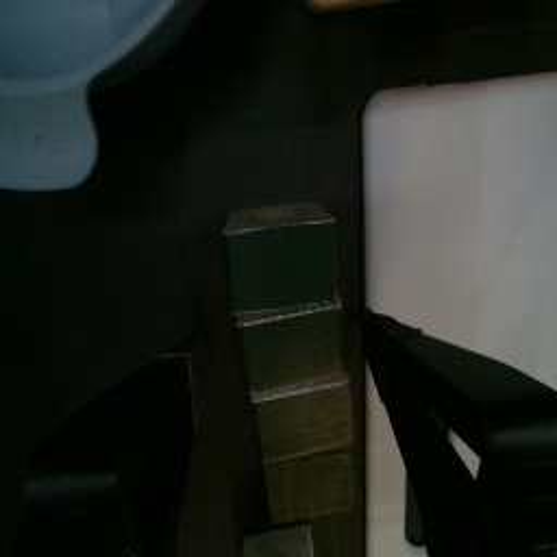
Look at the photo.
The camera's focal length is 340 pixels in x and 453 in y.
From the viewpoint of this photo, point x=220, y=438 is 16.7 centimetres away.
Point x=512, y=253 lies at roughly 14.9 centimetres from the camera.
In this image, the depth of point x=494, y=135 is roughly 13.8 centimetres.
